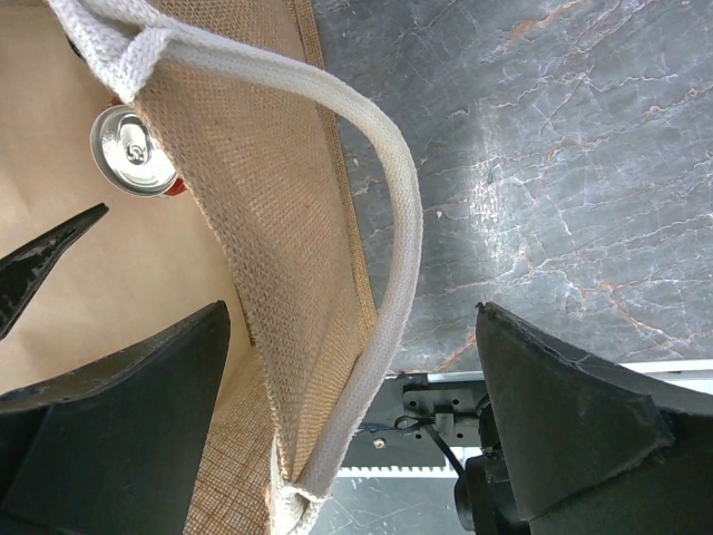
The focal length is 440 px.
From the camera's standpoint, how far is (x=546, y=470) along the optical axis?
3.74 inches

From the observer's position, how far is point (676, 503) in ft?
0.199

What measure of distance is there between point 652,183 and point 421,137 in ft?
0.563

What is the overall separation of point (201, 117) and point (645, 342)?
0.387 meters

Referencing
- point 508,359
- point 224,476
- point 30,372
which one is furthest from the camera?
point 30,372

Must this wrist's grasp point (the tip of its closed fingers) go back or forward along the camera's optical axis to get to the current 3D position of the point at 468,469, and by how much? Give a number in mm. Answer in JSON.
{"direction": "forward", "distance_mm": 160}

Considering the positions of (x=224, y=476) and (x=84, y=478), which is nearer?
(x=84, y=478)

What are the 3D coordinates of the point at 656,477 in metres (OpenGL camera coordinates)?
(0.043, -0.030, -0.062)

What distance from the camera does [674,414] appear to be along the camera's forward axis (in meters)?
0.057

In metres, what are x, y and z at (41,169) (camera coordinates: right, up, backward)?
(-0.194, 0.061, -0.265)

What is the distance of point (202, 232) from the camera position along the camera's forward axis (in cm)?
36.7

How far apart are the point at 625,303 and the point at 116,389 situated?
1.243 ft

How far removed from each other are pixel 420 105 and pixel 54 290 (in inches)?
11.08

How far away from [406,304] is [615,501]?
0.453 ft

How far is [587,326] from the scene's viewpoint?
1.195 feet

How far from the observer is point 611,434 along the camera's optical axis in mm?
71

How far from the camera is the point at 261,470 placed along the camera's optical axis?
24.6 cm

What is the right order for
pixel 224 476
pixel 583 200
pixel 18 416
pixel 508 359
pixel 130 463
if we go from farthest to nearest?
pixel 583 200
pixel 224 476
pixel 508 359
pixel 130 463
pixel 18 416

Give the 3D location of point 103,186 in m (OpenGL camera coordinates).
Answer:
(-0.177, 0.057, -0.301)

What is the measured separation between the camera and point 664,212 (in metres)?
0.321

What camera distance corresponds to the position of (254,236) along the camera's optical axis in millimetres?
129

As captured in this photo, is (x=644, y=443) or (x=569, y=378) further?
(x=569, y=378)

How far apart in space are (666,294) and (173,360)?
0.377 metres

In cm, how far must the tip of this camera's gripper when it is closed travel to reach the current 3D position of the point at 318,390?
3.6

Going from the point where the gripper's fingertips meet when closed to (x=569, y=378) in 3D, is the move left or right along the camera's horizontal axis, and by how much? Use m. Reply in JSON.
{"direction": "right", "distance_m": 0.044}

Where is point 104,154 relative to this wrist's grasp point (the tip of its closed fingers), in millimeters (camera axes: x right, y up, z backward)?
(-146, 84, -103)

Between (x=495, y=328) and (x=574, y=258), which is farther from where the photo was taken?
(x=574, y=258)
